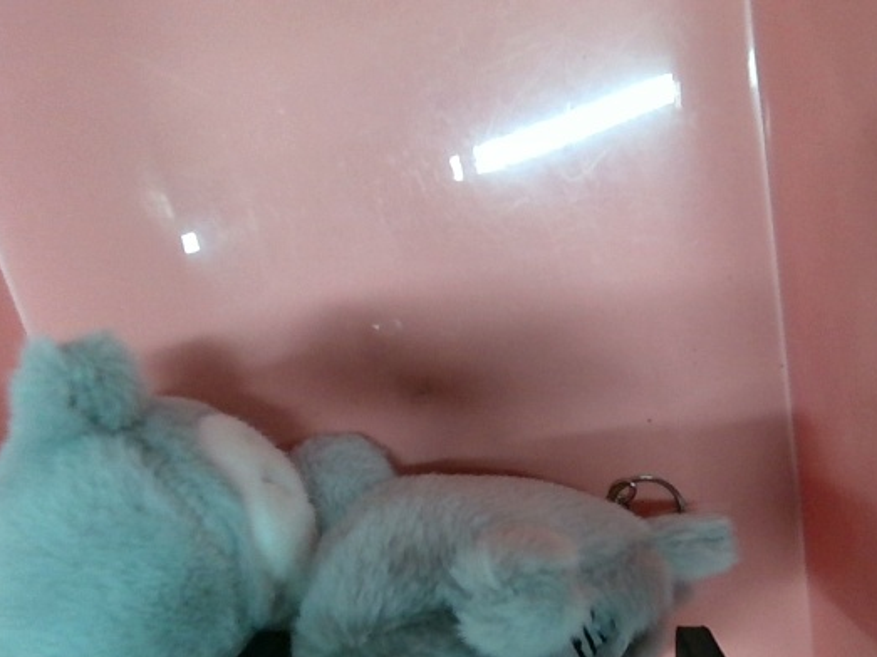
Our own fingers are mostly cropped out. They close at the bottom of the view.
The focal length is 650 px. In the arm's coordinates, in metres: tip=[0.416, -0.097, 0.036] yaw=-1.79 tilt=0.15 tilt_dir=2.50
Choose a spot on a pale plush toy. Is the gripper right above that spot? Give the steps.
Pale plush toy: at (480, 619)
Going straight down, the gripper lands at: (484, 640)
Error right in the image ≈ 0.004 m
Error up in the image ≈ 0.027 m
Image right, in the arm's axes = (cos(yaw), sin(yaw)) = (cos(-1.79), sin(-1.79)) = (-0.217, -0.976)
Image up, in the arm's axes = (-sin(yaw), cos(yaw)) = (0.976, -0.217)
Move = error right × image right + error up × image up = 0.004 × (-0.217, -0.976) + 0.027 × (0.976, -0.217) = (0.025, -0.010) m
Target = tip + move = (0.416, -0.097) + (0.025, -0.010) = (0.441, -0.107) m
Distance to move = √(0.025² + (-0.010)²) = 0.027 m
Lined up (within 0.02 m)? 0.027 ≥ 0.02, so no
